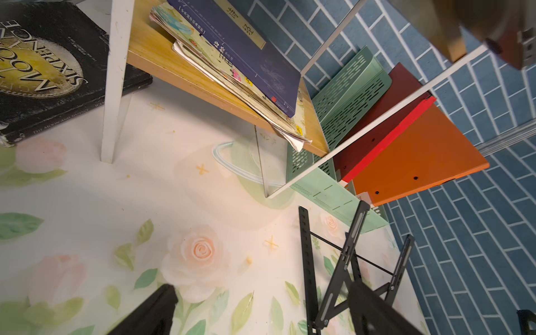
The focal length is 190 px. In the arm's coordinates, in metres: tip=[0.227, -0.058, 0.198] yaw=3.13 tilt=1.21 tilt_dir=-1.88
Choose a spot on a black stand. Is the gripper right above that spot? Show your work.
Black stand: pixel (319, 315)
Going straight down, the gripper lands at: (160, 309)
Offset right in the picture ≈ 0.261 m
Offset up in the picture ≈ 0.000 m
Picture right, in the arm's axes = (cos(yaw), sin(yaw)) = (cos(3.13), sin(3.13)) = (-1.000, 0.012)
Picture up, in the arm's axes = (-sin(yaw), cos(yaw)) = (-0.012, -1.000)
Move = offset right × picture right + offset up × picture up = 0.261 × (-1.000, 0.012) + 0.000 × (-0.012, -1.000) = (-0.261, 0.003) m
Goal = tip + move = (0.227, -0.058) + (-0.261, 0.003) = (-0.034, -0.055) m
Distance to move = √((-0.261)² + 0.003²) = 0.261 m
Lined up (within 0.02 m)? 0.261 ≥ 0.02, so no
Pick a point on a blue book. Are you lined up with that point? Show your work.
Blue book: pixel (226, 28)
Going straight down, the gripper lands at: (160, 309)
Offset right in the picture ≈ -0.049 m, after correcting for the viewing angle (in raw pixels, the point is right of the landing spot)
Offset up in the picture ≈ 0.264 m
Picture right, in the arm's axes = (cos(yaw), sin(yaw)) = (cos(3.13), sin(3.13)) = (-1.000, 0.012)
Picture up, in the arm's axes = (-sin(yaw), cos(yaw)) = (-0.012, -1.000)
Move = offset right × picture right + offset up × picture up = -0.049 × (-1.000, 0.012) + 0.264 × (-0.012, -1.000) = (0.046, -0.265) m
Goal = tip + move = (0.227, -0.058) + (0.046, -0.265) = (0.273, -0.323) m
Distance to move = √(0.046² + (-0.265)²) = 0.269 m
Lined up (within 0.02 m)? 0.269 ≥ 0.02, so no
